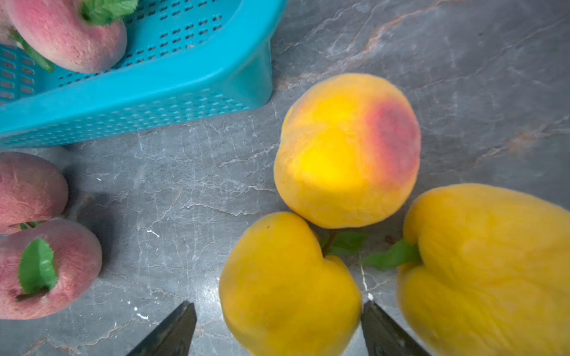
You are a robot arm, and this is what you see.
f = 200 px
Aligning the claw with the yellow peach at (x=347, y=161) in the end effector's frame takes 1 inch right and 2 inches up.
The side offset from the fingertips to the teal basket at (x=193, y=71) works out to 1 inch left.
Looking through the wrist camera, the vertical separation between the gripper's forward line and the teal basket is 3 inches up.
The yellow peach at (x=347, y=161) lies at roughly 3 inches from the camera.
